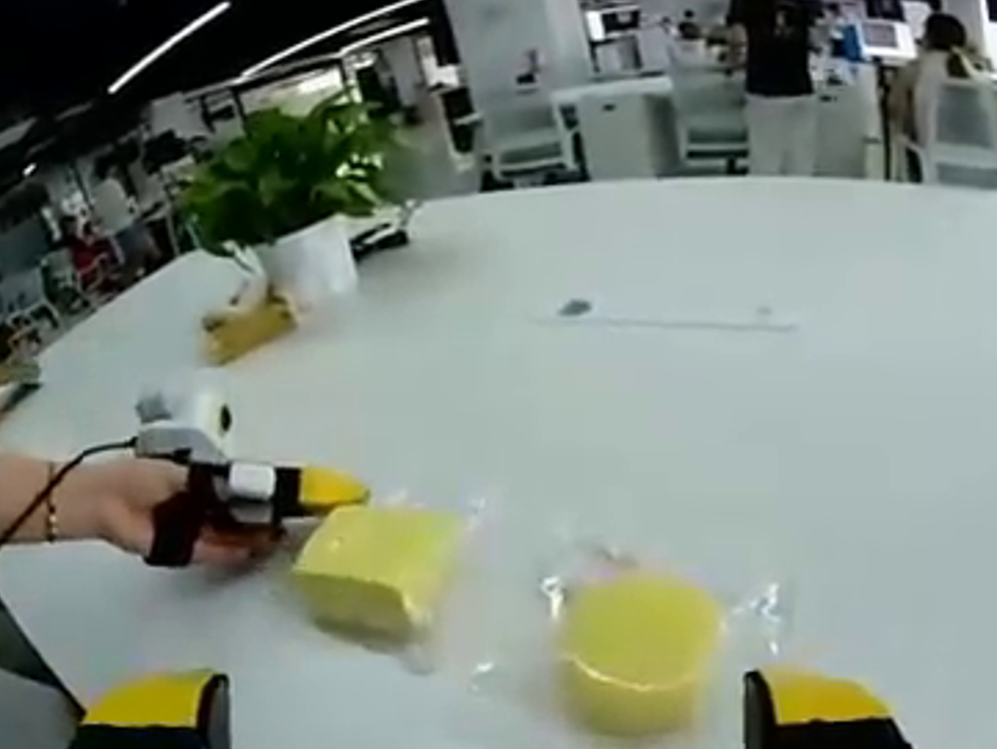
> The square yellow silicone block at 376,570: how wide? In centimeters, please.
~10.1 centimeters
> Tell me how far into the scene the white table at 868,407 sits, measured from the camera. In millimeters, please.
~394 millimeters
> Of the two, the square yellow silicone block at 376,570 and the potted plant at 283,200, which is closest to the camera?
the square yellow silicone block
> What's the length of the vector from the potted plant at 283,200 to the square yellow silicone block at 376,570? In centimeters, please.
~61.3 centimeters
